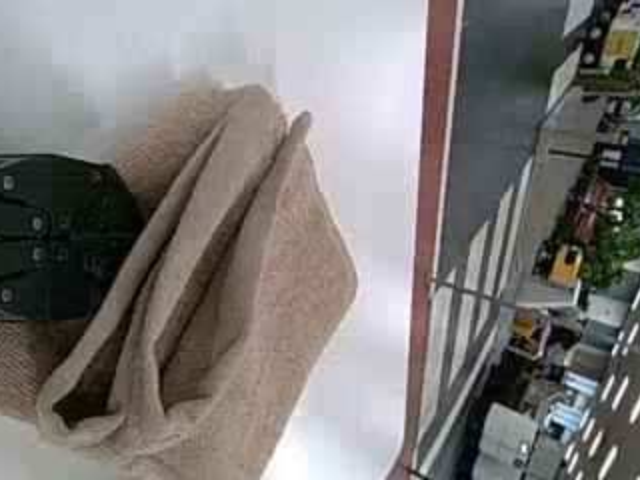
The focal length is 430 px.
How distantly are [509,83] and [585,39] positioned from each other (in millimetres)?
4459

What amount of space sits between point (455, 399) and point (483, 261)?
231.4 centimetres

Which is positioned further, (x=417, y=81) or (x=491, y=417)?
(x=491, y=417)

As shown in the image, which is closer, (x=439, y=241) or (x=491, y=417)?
(x=439, y=241)

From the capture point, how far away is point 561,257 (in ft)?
27.56

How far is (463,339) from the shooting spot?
5.61 m

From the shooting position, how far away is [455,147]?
3.27 metres

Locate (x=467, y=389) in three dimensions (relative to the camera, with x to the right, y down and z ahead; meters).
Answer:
(2.274, 2.331, 6.961)

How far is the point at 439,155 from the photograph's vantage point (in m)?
3.03

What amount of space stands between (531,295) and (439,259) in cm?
444.6

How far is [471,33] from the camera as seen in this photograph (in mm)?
2905

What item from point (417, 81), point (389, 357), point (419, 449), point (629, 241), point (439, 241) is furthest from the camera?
point (629, 241)

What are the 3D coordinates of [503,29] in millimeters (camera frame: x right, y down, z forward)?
(1415, -1647, 3471)

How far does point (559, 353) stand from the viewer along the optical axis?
9.30 meters

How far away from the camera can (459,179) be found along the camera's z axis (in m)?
3.56

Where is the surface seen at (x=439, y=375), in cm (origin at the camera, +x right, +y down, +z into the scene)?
(132.0, 151.7, 498.3)

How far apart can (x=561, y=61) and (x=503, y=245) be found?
8.605 ft

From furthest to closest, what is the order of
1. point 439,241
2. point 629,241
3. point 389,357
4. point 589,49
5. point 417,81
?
point 629,241 → point 589,49 → point 439,241 → point 389,357 → point 417,81

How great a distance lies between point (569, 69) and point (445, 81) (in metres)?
5.29

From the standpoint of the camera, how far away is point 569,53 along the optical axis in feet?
21.09

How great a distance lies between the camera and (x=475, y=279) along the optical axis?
512.7 centimetres

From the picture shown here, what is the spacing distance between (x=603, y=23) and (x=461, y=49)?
251.74 inches

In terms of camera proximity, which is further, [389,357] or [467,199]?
[467,199]
